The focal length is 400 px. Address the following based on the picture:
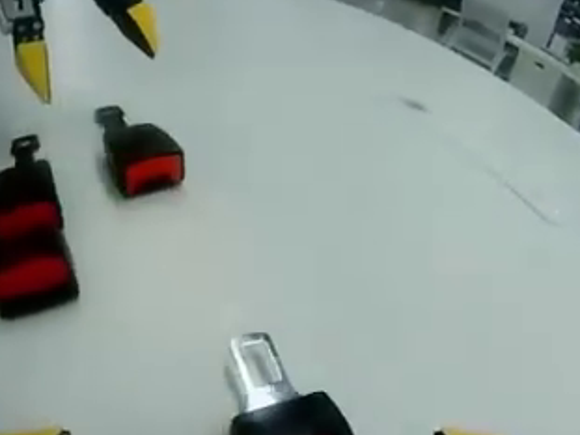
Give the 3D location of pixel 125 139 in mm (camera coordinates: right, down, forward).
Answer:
(-124, -63, 282)

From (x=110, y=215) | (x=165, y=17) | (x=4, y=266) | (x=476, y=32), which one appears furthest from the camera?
(x=476, y=32)

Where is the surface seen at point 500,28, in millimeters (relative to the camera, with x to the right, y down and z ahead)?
(1641, -1475, 2470)

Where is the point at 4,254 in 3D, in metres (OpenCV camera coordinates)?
(-0.156, 0.016, 0.177)

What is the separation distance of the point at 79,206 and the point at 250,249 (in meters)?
0.134

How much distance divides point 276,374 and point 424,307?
0.129 metres

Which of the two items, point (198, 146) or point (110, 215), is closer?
point (110, 215)

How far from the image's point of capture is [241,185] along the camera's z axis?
1.073 feet

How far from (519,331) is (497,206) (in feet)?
0.610

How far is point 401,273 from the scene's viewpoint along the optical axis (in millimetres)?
289

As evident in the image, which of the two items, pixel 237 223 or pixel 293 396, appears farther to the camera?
pixel 237 223

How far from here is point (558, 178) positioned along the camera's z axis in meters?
0.541

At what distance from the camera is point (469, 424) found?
199 millimetres

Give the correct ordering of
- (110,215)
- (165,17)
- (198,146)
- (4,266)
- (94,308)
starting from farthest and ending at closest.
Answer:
1. (165,17)
2. (198,146)
3. (110,215)
4. (94,308)
5. (4,266)

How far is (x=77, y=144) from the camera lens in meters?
0.321

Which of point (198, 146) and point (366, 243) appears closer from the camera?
point (366, 243)

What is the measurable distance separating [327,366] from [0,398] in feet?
0.593

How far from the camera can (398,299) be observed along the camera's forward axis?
26.7 cm

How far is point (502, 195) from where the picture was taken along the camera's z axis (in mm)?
442

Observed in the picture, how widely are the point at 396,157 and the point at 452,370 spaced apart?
0.851 feet

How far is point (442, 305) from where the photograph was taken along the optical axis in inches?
10.78

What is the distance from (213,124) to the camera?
39.2 cm

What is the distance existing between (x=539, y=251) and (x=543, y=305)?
3.62 inches
